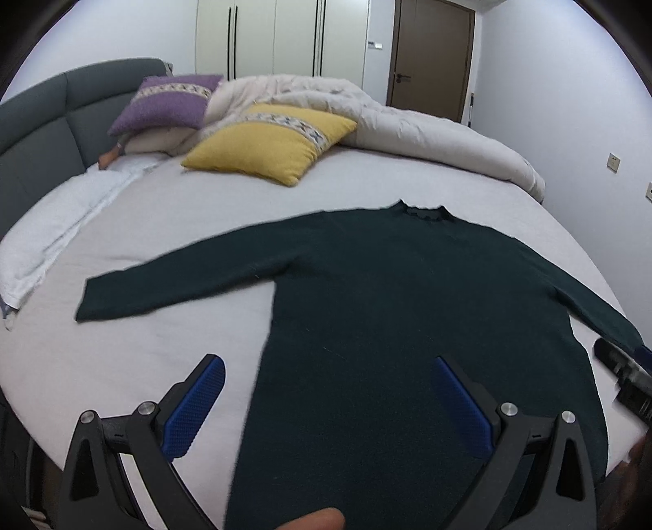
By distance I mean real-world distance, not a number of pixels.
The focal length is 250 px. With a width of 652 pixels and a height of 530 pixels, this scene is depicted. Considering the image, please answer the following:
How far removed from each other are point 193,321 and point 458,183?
0.739 m

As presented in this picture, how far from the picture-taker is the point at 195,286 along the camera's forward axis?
0.296 m

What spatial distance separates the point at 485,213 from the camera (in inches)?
19.79

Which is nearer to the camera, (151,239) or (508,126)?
(151,239)

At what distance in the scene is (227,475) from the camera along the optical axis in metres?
0.151

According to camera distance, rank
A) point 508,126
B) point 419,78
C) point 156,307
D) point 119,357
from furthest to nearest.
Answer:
point 419,78 → point 508,126 → point 156,307 → point 119,357

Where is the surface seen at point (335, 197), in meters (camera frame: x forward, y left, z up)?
(0.504, -0.019, 0.173)

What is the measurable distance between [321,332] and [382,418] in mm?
108

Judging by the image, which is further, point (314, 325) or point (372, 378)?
point (314, 325)

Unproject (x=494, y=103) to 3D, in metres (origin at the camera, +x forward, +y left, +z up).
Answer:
(1.548, -1.628, 1.718)

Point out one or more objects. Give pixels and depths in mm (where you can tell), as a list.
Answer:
- grey bed sheet (163, 228): 409 mm
- grey headboard (37, 135)
- yellow pillow (269, 143): 553 mm
- purple pillow (167, 106): 704 mm
- bunched beige duvet (428, 139): 686 mm
- dark green long-sleeved sweater (408, 310): 280 mm

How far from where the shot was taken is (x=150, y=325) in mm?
253

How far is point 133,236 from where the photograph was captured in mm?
392

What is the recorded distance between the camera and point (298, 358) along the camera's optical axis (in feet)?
0.762

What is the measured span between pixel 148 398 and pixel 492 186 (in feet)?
3.179

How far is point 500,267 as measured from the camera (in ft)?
1.112

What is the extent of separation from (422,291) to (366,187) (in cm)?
34.5

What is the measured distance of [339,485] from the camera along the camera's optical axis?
13.8cm
